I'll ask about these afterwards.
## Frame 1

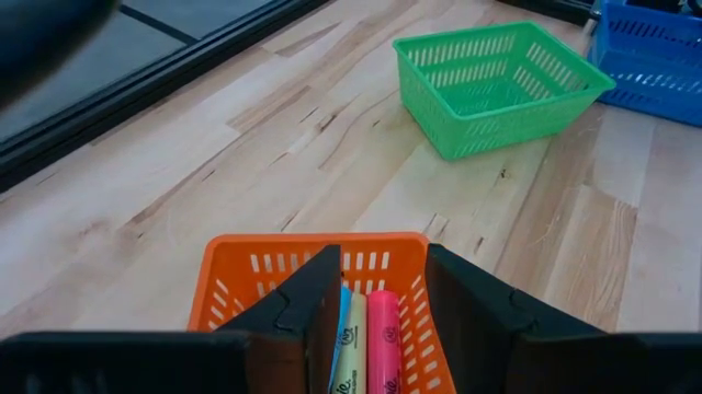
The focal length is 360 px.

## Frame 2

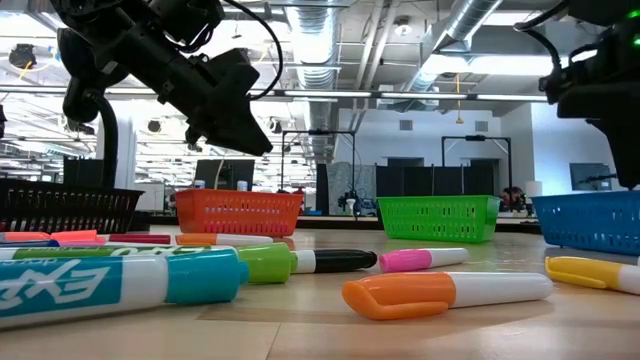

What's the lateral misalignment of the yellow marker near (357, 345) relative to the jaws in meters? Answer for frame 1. Left by 0.008m.
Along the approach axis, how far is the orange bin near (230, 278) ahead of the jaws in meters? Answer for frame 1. About 0.063m.
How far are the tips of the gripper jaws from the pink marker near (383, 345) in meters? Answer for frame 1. About 0.095m.
